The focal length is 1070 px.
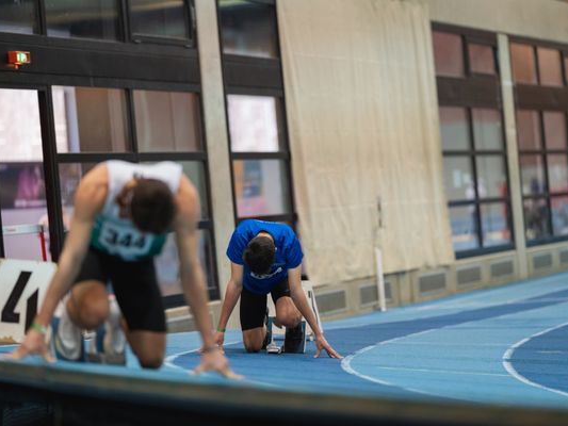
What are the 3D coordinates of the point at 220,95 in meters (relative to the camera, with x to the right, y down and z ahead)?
(-0.77, -1.41, 12.90)

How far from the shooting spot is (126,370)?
13.3ft

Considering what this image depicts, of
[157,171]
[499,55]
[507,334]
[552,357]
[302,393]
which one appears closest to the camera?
[302,393]

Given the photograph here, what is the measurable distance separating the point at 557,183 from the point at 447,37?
460 cm

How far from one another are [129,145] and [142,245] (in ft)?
24.4

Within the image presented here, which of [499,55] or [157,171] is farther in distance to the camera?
[499,55]

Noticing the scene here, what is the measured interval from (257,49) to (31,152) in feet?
10.4

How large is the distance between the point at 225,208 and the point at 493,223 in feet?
24.1

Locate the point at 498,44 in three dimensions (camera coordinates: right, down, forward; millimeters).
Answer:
(3788, -2987, 19009)

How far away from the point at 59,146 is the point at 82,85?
28.4 inches

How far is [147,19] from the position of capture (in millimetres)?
12106

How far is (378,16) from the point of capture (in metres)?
15.7

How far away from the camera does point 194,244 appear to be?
4339 mm

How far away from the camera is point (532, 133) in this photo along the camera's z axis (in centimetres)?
2011

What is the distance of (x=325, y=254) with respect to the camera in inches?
561

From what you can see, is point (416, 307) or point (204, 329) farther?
point (416, 307)

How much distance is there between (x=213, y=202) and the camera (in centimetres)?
1269

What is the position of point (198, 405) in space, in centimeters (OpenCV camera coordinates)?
(-27, 62, 345)

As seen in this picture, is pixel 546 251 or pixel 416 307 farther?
pixel 546 251

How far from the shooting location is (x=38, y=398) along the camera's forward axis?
4.42 meters

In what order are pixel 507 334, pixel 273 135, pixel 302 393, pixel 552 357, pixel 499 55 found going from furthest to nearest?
pixel 499 55, pixel 273 135, pixel 507 334, pixel 552 357, pixel 302 393

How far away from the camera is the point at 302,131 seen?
14.0 m

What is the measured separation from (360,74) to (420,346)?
6.45 metres
